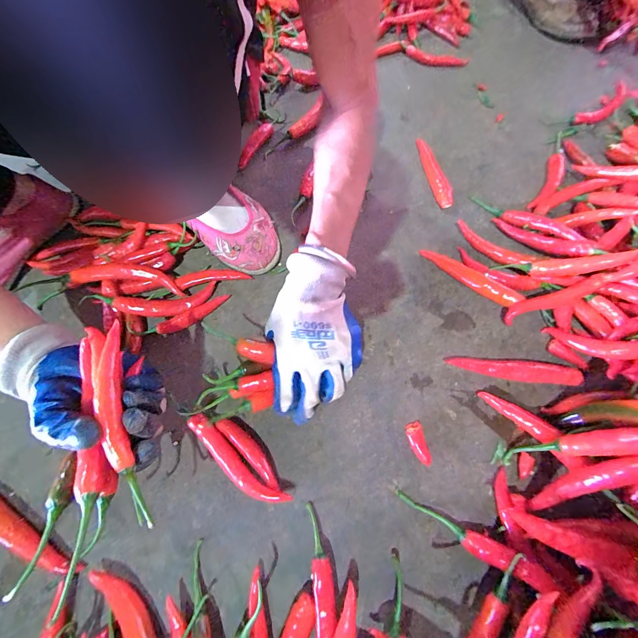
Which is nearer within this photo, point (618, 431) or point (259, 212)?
point (618, 431)

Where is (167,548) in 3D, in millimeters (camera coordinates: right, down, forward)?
(-147, 222, 296)

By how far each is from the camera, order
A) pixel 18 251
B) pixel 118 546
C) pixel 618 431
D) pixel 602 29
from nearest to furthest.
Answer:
pixel 618 431
pixel 118 546
pixel 18 251
pixel 602 29

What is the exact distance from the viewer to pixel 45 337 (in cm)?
28.4

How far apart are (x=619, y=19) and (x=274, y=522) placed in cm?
106.4

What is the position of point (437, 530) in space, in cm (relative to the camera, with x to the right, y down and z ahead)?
(11.4, 20.4, 29.5)

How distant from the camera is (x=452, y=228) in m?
0.443

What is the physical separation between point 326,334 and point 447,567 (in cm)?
24.6

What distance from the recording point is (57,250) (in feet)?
1.424

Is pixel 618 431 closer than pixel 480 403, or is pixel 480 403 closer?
pixel 618 431

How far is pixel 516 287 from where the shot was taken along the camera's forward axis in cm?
38.9

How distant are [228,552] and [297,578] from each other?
0.230ft

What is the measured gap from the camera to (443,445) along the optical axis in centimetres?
32.8

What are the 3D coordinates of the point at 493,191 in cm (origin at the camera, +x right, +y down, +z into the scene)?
(26.6, -19.4, 46.6)

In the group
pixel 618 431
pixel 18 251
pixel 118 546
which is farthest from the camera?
pixel 18 251

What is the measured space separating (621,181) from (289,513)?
0.604 metres

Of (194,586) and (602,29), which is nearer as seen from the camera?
(194,586)

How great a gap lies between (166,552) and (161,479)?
64mm

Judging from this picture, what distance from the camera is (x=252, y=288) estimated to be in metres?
0.415

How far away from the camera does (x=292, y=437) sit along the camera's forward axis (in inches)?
13.20

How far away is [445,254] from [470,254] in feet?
0.114

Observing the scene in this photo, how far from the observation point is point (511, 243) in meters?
0.416

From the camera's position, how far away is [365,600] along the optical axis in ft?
0.908
